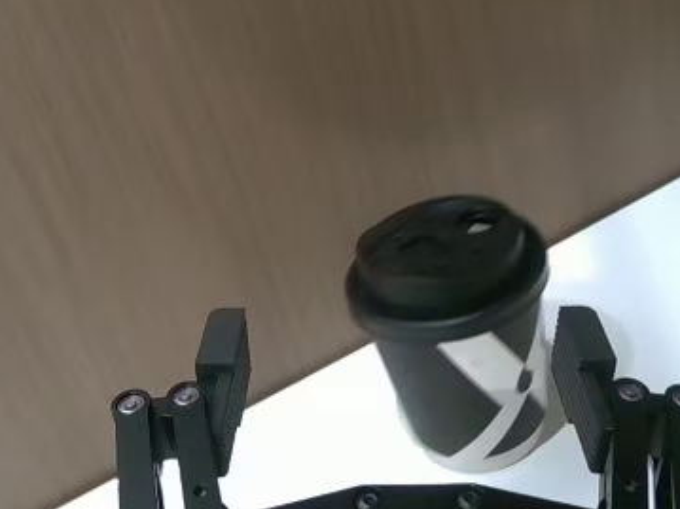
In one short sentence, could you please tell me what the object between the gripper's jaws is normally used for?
It is normally used for carrying and drinking a hot beverage such as coffee.
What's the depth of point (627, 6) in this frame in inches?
17.5
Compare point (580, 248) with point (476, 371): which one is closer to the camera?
point (476, 371)
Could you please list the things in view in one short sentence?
A lidded black and white cup, a white surface, a brown wood-grain surface and the black jaws of a gripper are in view.
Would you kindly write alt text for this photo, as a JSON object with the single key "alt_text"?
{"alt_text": "A black and white takeaway cup with a black lid stands on a white surface between the open black jaws of a gripper, with a brown wood-grain surface beyond."}
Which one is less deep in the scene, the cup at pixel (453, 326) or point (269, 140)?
cup at pixel (453, 326)
